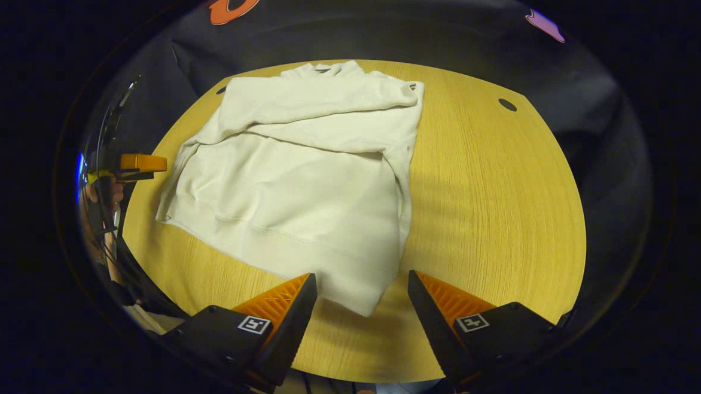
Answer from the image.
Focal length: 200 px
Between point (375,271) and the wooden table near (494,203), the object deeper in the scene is the wooden table near (494,203).
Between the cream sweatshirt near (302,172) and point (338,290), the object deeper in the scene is the cream sweatshirt near (302,172).
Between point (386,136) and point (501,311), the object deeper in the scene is point (386,136).
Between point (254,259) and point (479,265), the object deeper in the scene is point (254,259).
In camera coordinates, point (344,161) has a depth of 24.0 cm.
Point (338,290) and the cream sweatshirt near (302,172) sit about 16.4 cm from each other.
